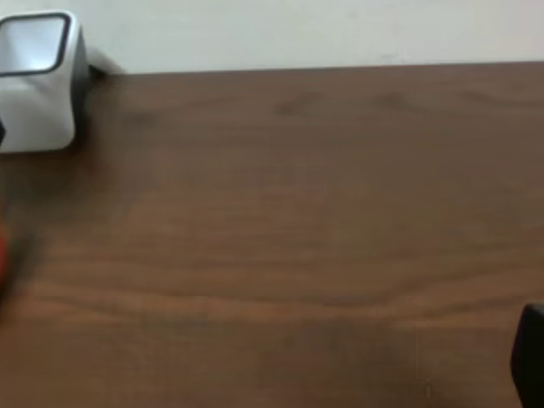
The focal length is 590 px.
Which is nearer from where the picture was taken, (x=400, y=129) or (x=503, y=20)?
(x=400, y=129)

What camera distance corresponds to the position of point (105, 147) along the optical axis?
0.484 m

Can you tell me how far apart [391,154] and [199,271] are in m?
0.189

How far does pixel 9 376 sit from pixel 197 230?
14.7cm

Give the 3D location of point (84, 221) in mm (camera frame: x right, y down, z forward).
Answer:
(-132, 12, 402)

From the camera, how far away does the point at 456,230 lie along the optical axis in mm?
387

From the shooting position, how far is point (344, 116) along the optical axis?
517 millimetres

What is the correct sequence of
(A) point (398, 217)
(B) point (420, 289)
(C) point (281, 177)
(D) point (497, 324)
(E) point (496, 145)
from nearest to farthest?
(D) point (497, 324), (B) point (420, 289), (A) point (398, 217), (C) point (281, 177), (E) point (496, 145)

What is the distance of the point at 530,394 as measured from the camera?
0.099m

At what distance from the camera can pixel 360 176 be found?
440 millimetres

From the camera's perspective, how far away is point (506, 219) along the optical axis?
395 millimetres

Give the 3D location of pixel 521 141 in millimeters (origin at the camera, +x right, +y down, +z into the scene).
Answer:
(191, -49, 475)

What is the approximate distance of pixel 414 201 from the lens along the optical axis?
413 millimetres

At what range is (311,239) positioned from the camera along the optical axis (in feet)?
1.254

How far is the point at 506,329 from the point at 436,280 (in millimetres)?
45

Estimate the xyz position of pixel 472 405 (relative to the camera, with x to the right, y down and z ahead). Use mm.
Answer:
(89, 91, 286)

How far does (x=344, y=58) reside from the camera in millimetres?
598

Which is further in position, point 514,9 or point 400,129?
point 514,9

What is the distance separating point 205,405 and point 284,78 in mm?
377

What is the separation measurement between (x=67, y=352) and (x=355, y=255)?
0.578ft

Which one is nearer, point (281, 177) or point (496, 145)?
point (281, 177)

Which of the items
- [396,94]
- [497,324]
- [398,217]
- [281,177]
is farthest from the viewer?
[396,94]

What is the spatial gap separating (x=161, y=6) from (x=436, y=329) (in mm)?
406
